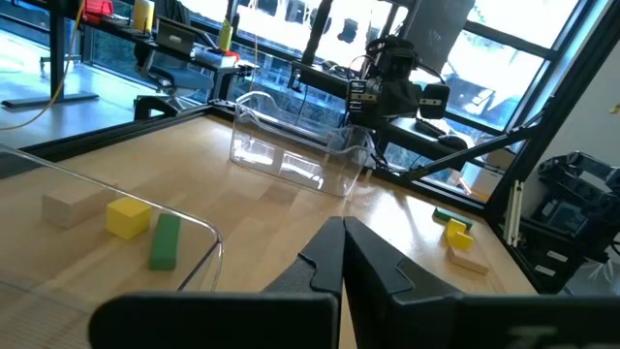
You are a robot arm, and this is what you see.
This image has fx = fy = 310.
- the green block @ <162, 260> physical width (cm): 2.5
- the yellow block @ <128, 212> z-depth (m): 0.329
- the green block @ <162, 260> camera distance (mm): 306
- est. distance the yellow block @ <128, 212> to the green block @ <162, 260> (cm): 6.8
